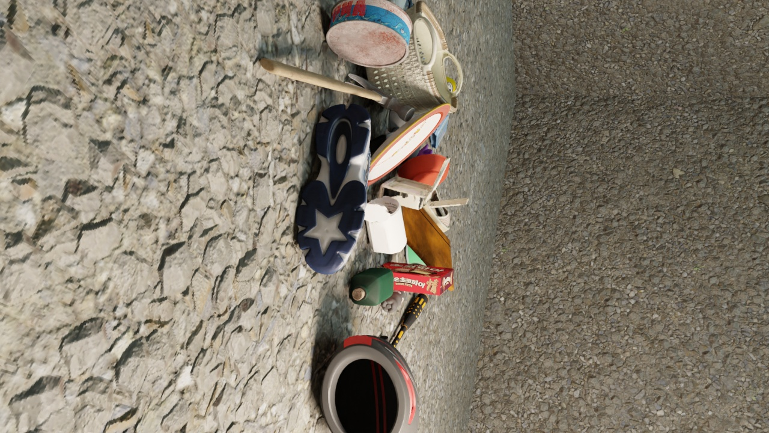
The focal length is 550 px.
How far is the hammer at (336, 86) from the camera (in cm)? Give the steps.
Edges: (261, 58), (414, 113)
Physical size parallel to the image plane ≈ 24.4 cm
Size in pixels = sqrt((414 - 261)^2 + (113 - 58)^2) = 163 px
Depth = focal length * physical size / size in pixels = 550 * 24.4 / 163 = 82.3 cm
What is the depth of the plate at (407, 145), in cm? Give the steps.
Edges: (369, 170), (449, 104)
Physical size parallel to the image plane ≈ 19.4 cm
Size in pixels = sqrt((449 - 369)^2 + (170 - 104)^2) = 104 px
Depth = focal length * physical size / size in pixels = 550 * 19.4 / 104 = 102.6 cm
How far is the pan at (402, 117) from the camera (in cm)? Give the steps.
Edges: (371, 87), (371, 154)
Physical size parallel to the image plane ≈ 14.3 cm
Size in pixels = 154 - 87 = 67 px
Depth = focal length * physical size / size in pixels = 550 * 14.3 / 67 = 117.4 cm
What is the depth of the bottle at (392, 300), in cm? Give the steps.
Edges: (384, 311), (404, 293)
Physical size parallel to the image plane ≈ 6.2 cm
Size in pixels = sqrt((404 - 384)^2 + (311 - 293)^2) = 27 px
Depth = focal length * physical size / size in pixels = 550 * 6.2 / 27 = 126.3 cm
